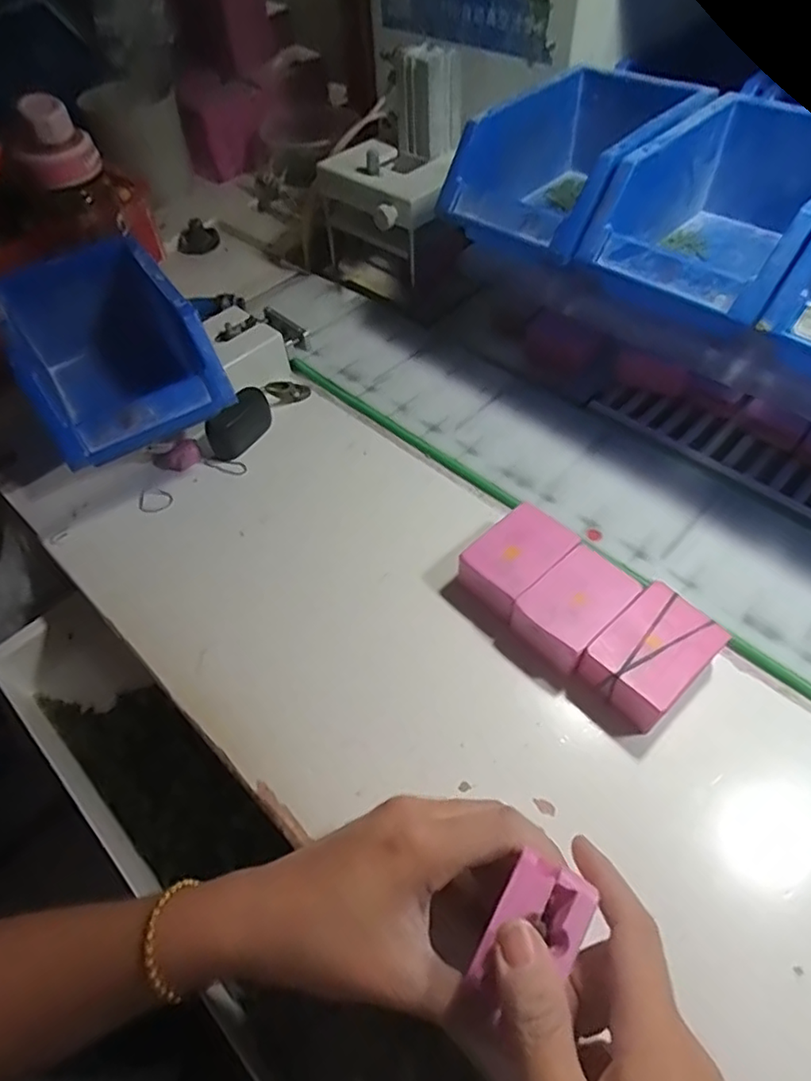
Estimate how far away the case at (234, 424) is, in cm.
49.2
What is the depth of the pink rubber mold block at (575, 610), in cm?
37.7
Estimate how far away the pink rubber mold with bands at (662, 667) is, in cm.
35.5
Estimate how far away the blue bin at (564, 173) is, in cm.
45.8
